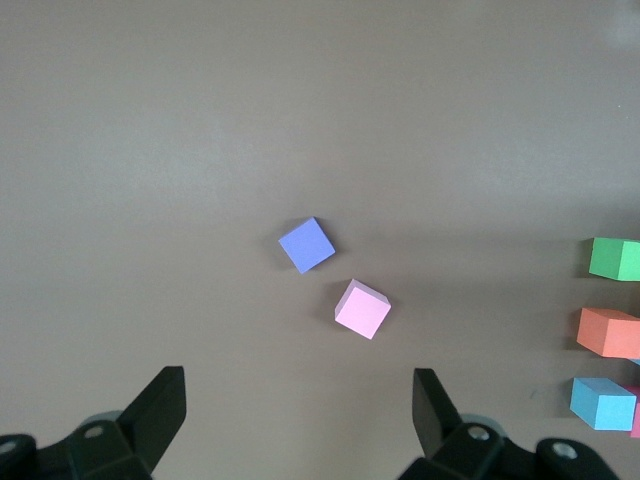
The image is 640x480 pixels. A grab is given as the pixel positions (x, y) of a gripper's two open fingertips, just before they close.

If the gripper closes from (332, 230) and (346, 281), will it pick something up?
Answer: No

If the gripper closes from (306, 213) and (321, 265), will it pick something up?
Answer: Yes

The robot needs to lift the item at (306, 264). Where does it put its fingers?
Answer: [[285, 258], [329, 228]]

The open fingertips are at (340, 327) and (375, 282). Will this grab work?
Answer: Yes

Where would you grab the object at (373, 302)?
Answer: [[343, 327], [377, 285]]

